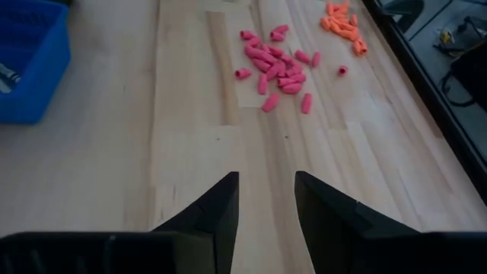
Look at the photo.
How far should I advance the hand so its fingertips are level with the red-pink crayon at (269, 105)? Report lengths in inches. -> Roughly 7.7 inches
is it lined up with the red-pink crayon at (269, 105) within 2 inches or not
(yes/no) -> Yes
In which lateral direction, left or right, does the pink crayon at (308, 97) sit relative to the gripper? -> Right
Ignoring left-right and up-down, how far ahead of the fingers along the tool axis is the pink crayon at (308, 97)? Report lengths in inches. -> Roughly 8.4 inches
